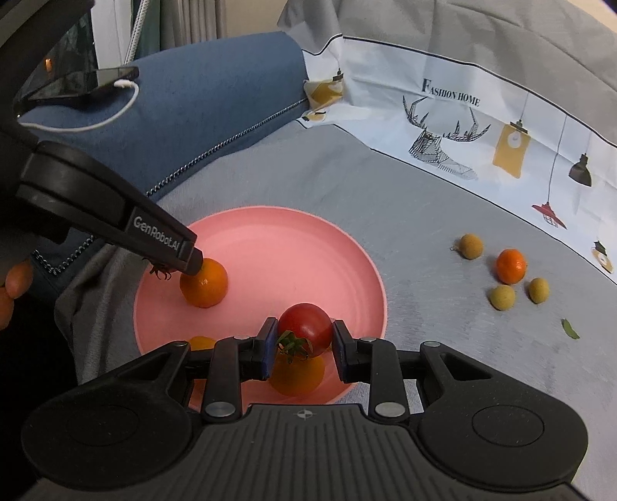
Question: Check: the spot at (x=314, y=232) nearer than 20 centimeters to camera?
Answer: No.

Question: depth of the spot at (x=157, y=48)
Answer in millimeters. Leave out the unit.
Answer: 572

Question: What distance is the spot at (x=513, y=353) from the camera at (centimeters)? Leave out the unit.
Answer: 21.2

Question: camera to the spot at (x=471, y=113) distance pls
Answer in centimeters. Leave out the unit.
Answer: 43.2

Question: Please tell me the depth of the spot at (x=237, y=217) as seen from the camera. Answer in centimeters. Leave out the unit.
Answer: 27.7

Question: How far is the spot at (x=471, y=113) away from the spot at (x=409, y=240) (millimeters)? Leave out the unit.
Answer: 347

